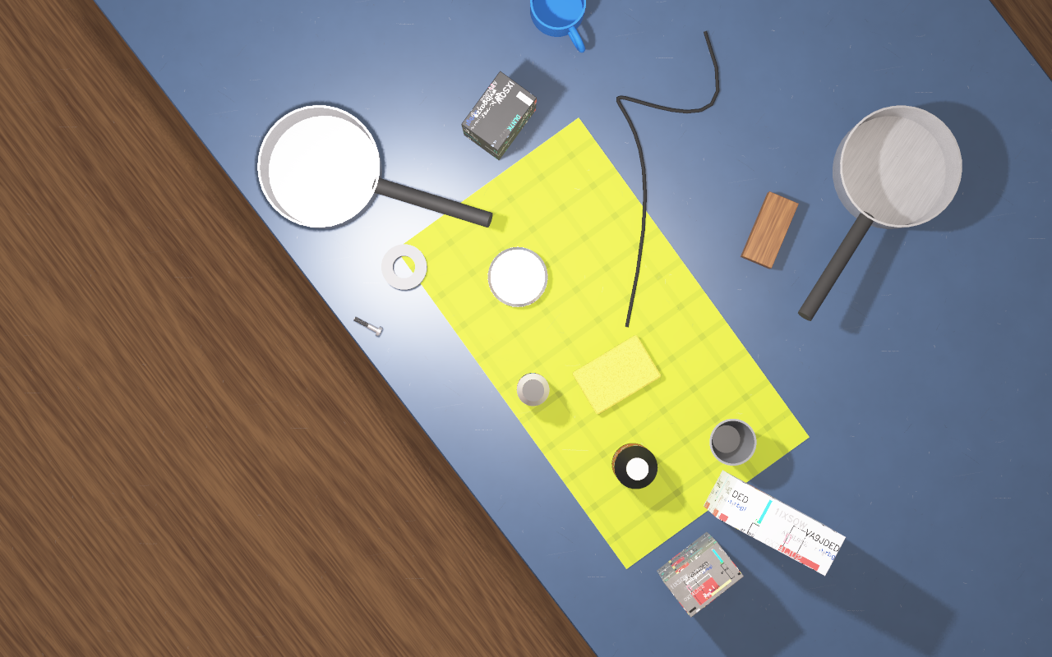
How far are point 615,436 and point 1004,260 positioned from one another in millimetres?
612

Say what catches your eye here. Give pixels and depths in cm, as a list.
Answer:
- bottle (532, 389): 307.7 cm

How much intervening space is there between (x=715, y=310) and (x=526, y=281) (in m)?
0.28

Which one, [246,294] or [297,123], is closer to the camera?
[297,123]

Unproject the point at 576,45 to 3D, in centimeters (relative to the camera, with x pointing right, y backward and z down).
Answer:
(7.2, -319.6, -40.2)

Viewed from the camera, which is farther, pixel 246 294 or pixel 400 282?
pixel 246 294

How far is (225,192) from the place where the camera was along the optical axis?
395.3cm

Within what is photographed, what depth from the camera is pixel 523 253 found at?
10.449 ft

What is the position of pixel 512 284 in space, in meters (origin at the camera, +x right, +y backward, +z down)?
(-0.019, -3.184, -0.062)

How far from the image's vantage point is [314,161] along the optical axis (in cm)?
321.8

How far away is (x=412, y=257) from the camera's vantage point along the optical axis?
3200 millimetres

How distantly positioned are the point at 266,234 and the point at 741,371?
1083 millimetres

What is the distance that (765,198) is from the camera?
321.1 centimetres

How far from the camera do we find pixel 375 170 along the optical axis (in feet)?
10.56

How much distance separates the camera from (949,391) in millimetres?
3222

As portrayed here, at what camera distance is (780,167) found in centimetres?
322.4

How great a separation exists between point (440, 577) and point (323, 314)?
50.7cm

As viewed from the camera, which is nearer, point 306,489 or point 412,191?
point 412,191
